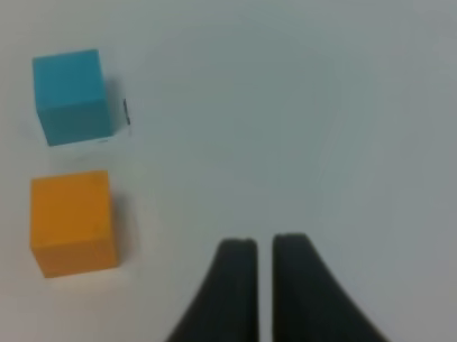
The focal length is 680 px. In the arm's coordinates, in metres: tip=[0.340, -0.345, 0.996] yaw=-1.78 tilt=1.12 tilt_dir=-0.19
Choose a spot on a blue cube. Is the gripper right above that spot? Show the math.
Blue cube: at (73, 95)
Where the gripper would land: below the image
Offset right in the image: about -0.094 m
Offset up in the image: about 0.213 m
Image right, in the arm's axes = (cos(yaw), sin(yaw)) = (cos(-1.78), sin(-1.78)) = (-0.208, -0.978)
Image up, in the arm's axes = (-sin(yaw), cos(yaw)) = (0.978, -0.208)
Move = offset right * image right + offset up * image up = -0.094 * (-0.208, -0.978) + 0.213 * (0.978, -0.208) = (0.228, 0.048) m
Target = tip + move = (0.340, -0.345) + (0.228, 0.048) = (0.568, -0.297) m
Distance to move = sqrt(0.228^2 + 0.048^2) = 0.233 m
Lined up (within 0.02 m)? 0.233 >= 0.02, so no
